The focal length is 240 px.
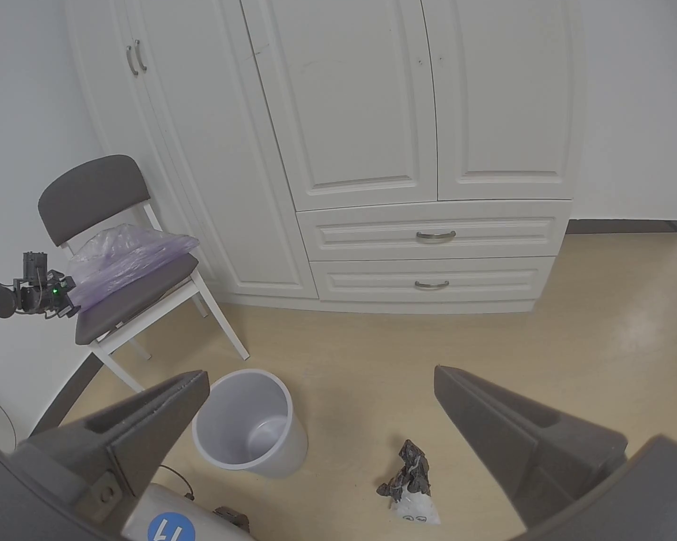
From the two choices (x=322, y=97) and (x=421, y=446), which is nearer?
(x=322, y=97)

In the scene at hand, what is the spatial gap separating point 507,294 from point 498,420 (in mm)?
868

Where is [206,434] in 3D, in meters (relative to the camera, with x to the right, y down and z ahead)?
(-0.283, 0.371, 0.440)

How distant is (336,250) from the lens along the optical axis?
76.8cm

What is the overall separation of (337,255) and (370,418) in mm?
493

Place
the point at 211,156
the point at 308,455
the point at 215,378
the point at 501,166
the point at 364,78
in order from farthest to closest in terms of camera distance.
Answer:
the point at 215,378
the point at 211,156
the point at 308,455
the point at 501,166
the point at 364,78

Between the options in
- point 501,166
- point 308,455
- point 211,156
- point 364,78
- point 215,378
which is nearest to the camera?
point 364,78

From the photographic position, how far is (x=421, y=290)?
2.642 ft

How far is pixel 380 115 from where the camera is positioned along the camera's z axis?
1.639ft

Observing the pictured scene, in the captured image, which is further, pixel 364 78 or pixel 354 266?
pixel 354 266

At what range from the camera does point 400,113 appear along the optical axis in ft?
1.601

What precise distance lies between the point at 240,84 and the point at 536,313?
121.1cm

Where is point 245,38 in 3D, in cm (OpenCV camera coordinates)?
(-21.3, -55.4, 40.9)

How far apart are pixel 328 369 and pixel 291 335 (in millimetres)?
212

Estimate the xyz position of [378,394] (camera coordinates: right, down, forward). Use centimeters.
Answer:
(12.1, 36.5, 68.5)

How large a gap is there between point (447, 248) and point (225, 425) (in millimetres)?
768

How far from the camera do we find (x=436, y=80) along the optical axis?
1.394 ft

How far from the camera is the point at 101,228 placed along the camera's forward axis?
0.765 metres

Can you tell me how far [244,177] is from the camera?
0.658 metres

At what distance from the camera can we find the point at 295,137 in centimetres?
56.2

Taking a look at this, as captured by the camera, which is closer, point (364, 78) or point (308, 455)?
point (364, 78)

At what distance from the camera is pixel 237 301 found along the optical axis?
1.074 meters

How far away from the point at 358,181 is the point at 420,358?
0.573m
